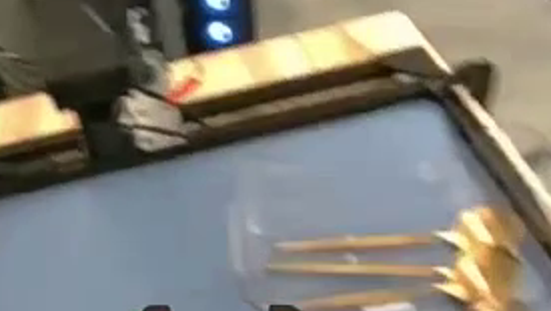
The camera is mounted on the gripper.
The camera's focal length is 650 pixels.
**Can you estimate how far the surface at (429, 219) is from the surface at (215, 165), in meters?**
about 0.228 meters

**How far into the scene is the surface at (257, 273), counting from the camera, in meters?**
about 0.599 meters

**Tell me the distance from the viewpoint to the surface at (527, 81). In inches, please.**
about 85.7 inches

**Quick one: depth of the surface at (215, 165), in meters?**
about 0.714 meters

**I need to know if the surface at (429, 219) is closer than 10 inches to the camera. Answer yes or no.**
no

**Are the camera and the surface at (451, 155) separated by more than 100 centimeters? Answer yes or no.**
no

